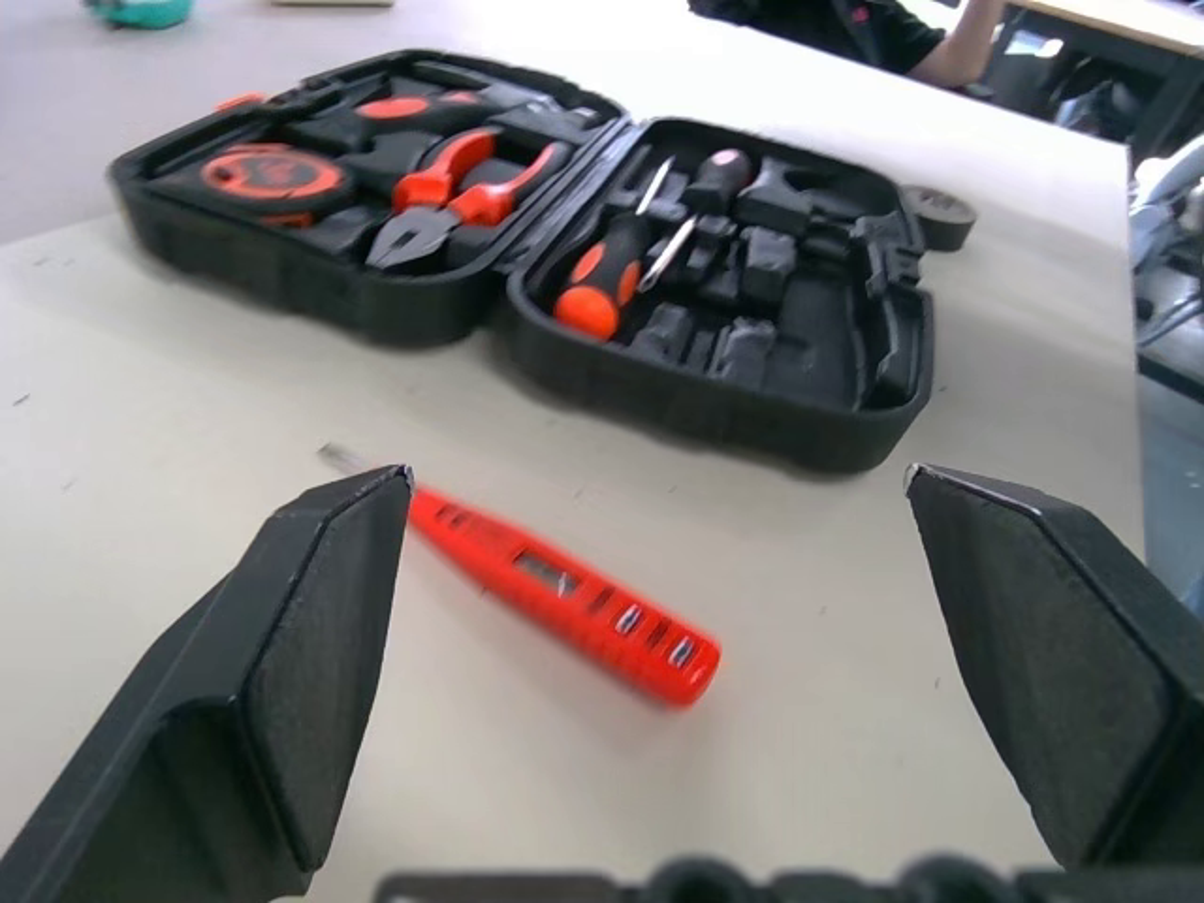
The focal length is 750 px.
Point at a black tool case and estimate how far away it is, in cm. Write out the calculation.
Location: (838, 362)
Edges: (186, 127), (933, 348)
Size in the image = √((933 − 186)² + (348 − 127)²) = 779 px
True size ≈ 28.6 cm
Distance = focal length × true size / size in the image = 750 × 28.6 / 779 = 27.5 cm
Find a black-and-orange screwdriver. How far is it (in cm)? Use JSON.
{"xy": [604, 281], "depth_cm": 25.5}
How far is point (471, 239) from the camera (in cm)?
26.2
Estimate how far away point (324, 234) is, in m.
0.251
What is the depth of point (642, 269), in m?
0.283
